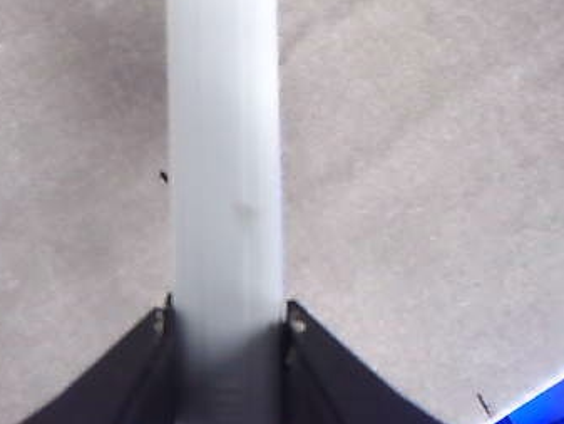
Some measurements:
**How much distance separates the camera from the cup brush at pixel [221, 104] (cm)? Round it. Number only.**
11

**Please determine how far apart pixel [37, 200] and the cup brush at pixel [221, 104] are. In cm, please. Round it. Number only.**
23

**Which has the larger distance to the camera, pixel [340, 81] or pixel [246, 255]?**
pixel [340, 81]

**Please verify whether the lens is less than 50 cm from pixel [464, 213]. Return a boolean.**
True

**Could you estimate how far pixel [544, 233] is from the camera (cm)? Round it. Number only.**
33

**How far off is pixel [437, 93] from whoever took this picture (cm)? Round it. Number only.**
33

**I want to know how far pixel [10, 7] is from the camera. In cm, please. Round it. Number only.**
33

